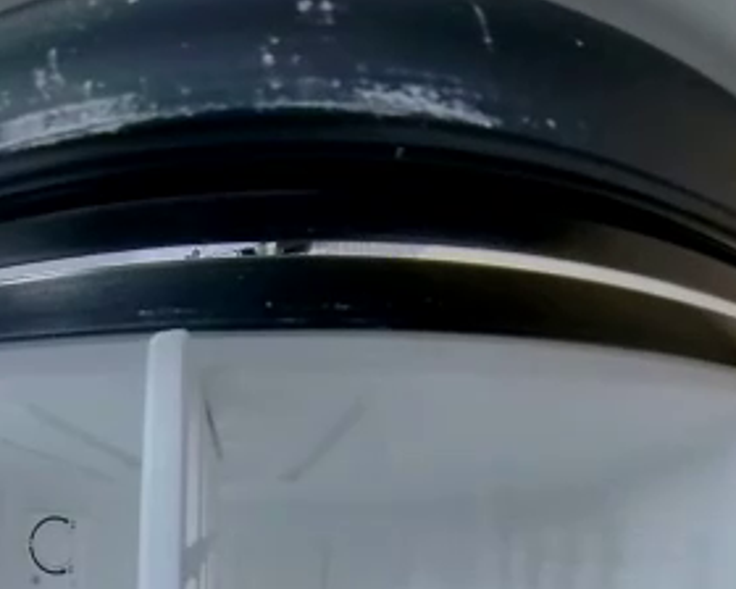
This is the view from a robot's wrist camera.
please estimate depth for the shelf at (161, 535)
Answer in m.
0.063 m
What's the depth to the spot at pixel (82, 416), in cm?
9.8 cm
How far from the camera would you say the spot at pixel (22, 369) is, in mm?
77 mm
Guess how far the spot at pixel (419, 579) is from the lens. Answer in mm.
234 mm
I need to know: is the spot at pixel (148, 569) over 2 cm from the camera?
Yes
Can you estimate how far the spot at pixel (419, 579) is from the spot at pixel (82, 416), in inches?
9.6 in
